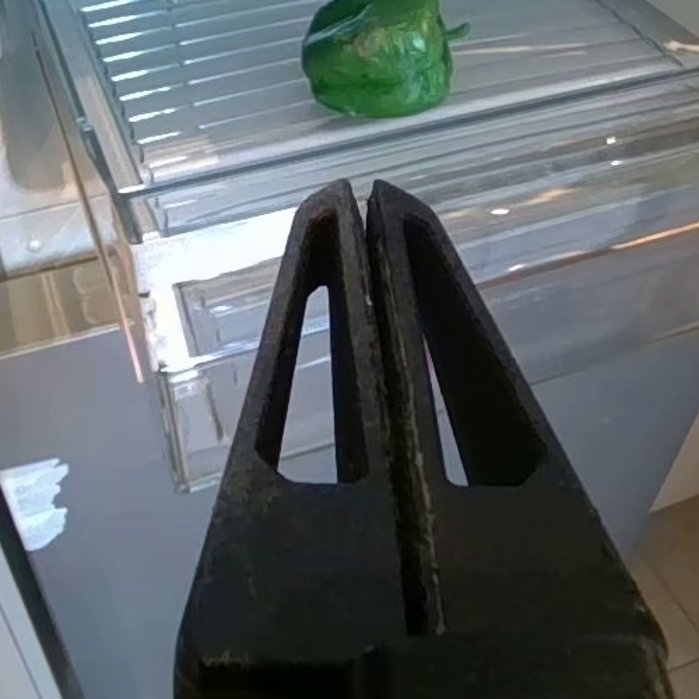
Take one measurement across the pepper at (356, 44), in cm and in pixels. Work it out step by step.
Real span ≈ 8.3 cm
Edges: (302, 44), (449, 44)
Span in the image = 449 − 302 = 147 px
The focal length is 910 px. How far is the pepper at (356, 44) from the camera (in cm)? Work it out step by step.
Distance = focal length × real span ÷ span in the image = 910 × 8.3 ÷ 147 = 51.4 cm
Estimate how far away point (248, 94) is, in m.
0.560
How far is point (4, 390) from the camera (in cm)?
51.4
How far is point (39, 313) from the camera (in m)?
0.519
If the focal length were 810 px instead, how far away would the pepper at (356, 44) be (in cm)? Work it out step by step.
Distance = focal length × real span ÷ span in the image = 810 × 8.3 ÷ 147 = 45.7 cm
